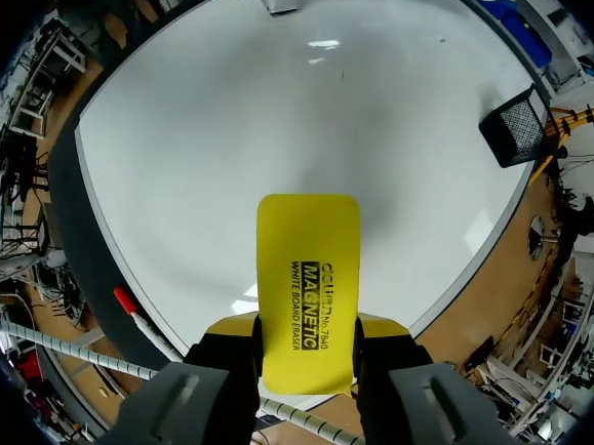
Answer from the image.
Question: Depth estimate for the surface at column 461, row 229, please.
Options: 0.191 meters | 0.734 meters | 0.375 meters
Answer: 0.191 meters

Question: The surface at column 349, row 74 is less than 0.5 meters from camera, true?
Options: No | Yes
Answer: Yes

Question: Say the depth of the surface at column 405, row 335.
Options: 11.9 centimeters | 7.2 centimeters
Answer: 7.2 centimeters

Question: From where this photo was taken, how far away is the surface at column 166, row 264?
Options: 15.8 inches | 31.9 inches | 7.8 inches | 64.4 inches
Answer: 7.8 inches

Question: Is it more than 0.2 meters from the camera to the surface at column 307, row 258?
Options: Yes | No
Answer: No

